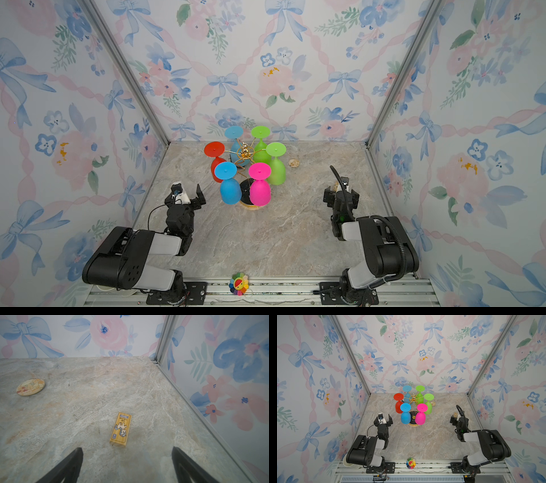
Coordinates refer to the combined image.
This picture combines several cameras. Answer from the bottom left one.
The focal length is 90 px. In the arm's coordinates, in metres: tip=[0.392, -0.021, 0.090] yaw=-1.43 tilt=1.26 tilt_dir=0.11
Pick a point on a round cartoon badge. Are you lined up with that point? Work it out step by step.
Round cartoon badge: pixel (30, 386)
Spot straight below the gripper: (121, 470)
Error right in the image ≈ -0.234 m
Error up in the image ≈ 0.157 m
Image right, in the arm's axes = (cos(yaw), sin(yaw)) = (cos(-1.43), sin(-1.43)) = (0.140, -0.990)
Image up, in the arm's axes = (-sin(yaw), cos(yaw)) = (0.990, 0.140)
Move = error right · image right + error up · image up = -0.234 · (0.140, -0.990) + 0.157 · (0.990, 0.140) = (0.123, 0.254) m
Target = tip + move = (0.392, -0.021) + (0.123, 0.254) = (0.515, 0.233) m
Distance to move = √(0.123² + 0.254²) = 0.282 m
Lined up (within 0.02 m)? 0.282 ≥ 0.02, so no
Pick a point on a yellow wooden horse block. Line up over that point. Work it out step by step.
Yellow wooden horse block: pixel (121, 429)
Spot straight below the gripper: (121, 470)
Error right in the image ≈ -0.003 m
Error up in the image ≈ 0.056 m
Image right, in the arm's axes = (cos(yaw), sin(yaw)) = (cos(-1.43), sin(-1.43)) = (0.140, -0.990)
Image up, in the arm's axes = (-sin(yaw), cos(yaw)) = (0.990, 0.140)
Move = error right · image right + error up · image up = -0.003 · (0.140, -0.990) + 0.056 · (0.990, 0.140) = (0.055, 0.011) m
Target = tip + move = (0.392, -0.021) + (0.055, 0.011) = (0.447, -0.010) m
Distance to move = √(0.055² + 0.011²) = 0.056 m
Lined up to begin with (within 0.02 m)? 0.056 ≥ 0.02, so no
